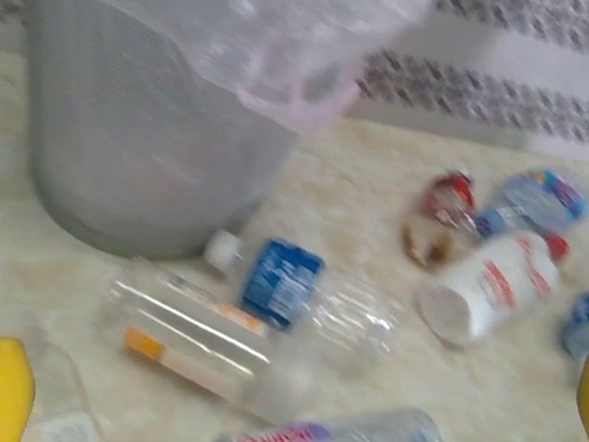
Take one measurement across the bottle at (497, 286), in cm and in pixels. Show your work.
True size ≈ 6.7 cm
Opposite edges: (476, 253), (515, 313)
Size in the image = √((515 - 476)² + (313 - 253)²) = 72 px
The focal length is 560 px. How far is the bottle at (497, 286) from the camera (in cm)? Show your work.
Depth = focal length × true size / size in the image = 560 × 6.7 / 72 = 52.1 cm
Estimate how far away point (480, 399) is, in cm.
47.7
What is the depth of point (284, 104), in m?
0.33
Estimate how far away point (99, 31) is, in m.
0.31
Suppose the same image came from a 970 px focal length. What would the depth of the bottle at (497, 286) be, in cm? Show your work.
Depth = focal length × true size / size in the image = 970 × 6.7 / 72 = 90.3 cm
